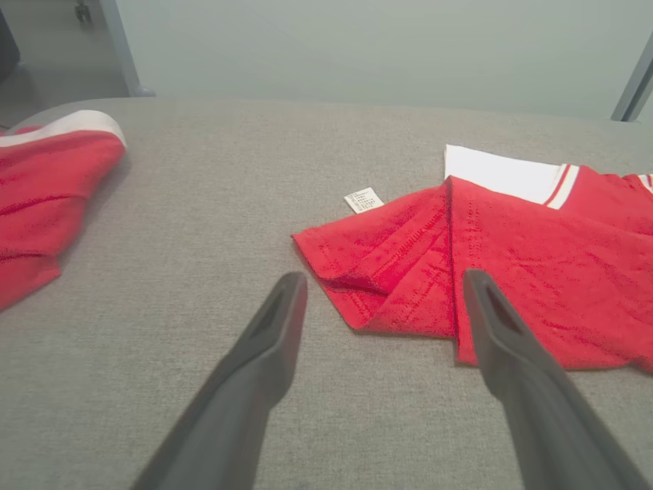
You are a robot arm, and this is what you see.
Estimate how far from the lens the garment seen at (599,268) is. (Unit: centimetres) Number only.
23.0
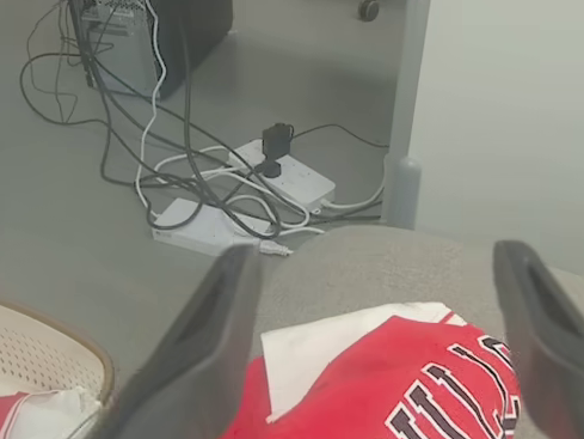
Estimate how far from the lens the surface at (196,23) is. (Unit: centimetres) Number only.
159.8
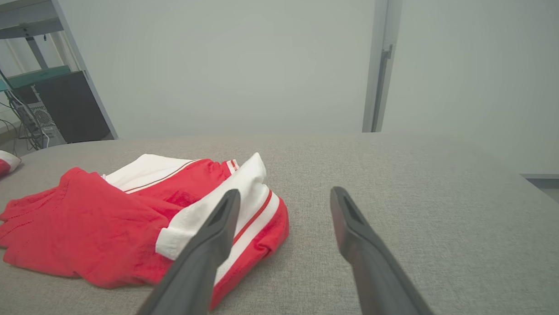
Estimate how far from the lens the white cuff seen at (252,171) is. (Unit: centimetres) Number only.
19.8
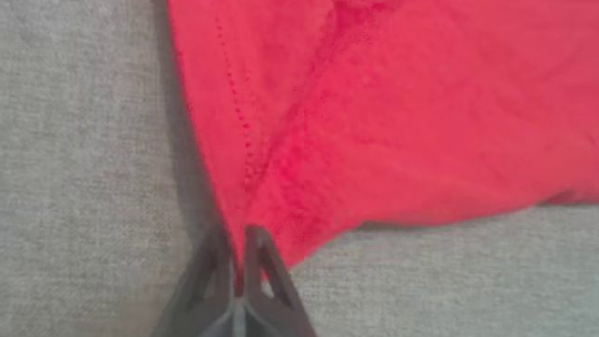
Estimate how far from the lens the surface at (153,302) is. (Unit: centimetres) Number only.
9.8
